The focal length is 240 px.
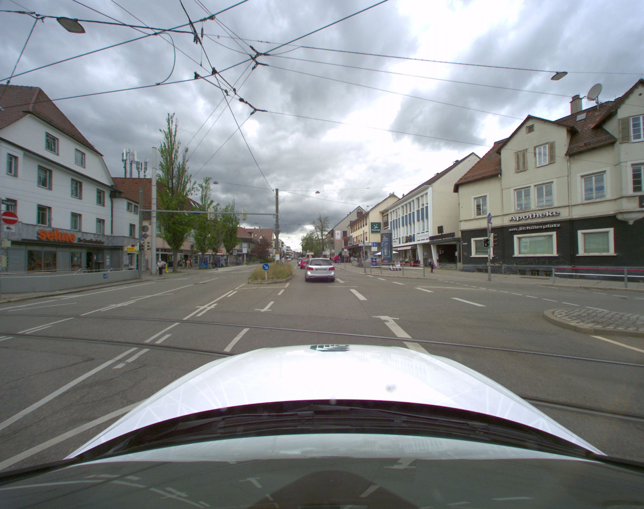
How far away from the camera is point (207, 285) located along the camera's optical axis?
12.6 metres

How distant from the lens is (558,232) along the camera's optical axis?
1796cm

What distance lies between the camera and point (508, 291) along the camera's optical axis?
33.1 ft

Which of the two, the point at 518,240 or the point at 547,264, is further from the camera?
the point at 518,240

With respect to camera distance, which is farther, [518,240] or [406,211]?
[406,211]

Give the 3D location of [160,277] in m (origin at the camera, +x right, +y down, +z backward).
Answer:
(-15.27, 2.20, -22.13)

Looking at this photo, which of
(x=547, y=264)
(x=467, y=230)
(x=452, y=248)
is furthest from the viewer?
(x=452, y=248)

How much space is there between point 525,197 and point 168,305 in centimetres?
2851

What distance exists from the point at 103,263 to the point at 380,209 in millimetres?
41034

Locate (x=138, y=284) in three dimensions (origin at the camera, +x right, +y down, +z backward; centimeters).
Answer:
(-1219, 201, -1557)

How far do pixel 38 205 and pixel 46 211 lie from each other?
3.57ft

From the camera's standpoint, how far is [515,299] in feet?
26.8

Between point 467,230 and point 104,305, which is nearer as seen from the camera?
point 104,305

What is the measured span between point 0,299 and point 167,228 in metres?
19.8

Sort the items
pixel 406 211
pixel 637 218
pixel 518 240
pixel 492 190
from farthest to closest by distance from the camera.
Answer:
pixel 406 211, pixel 492 190, pixel 518 240, pixel 637 218

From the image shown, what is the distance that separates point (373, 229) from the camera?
4611cm

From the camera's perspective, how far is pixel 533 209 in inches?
756

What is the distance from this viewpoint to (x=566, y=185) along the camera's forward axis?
693 inches

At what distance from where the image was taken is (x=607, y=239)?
16257 mm

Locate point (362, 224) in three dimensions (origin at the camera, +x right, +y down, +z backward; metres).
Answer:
(7.74, -6.15, -51.65)

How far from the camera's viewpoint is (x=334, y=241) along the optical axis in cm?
7721

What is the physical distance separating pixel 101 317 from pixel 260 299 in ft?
13.7

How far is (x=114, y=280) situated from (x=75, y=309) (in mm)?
12590
